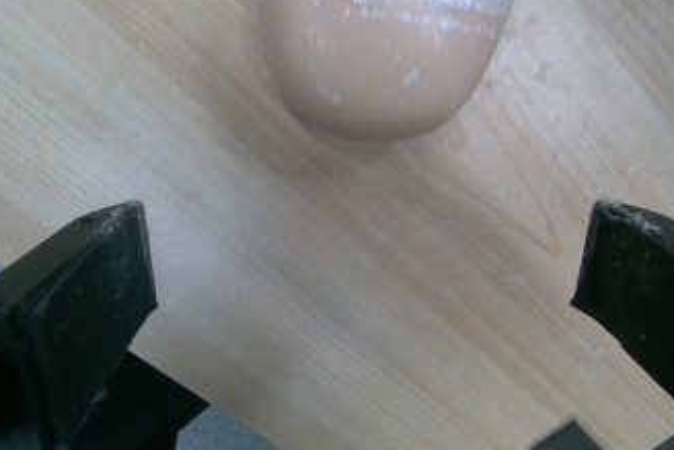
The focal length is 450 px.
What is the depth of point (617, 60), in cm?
12.6
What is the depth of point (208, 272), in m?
0.14
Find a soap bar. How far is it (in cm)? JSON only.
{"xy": [391, 40], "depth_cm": 9.5}
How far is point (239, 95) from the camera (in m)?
0.12
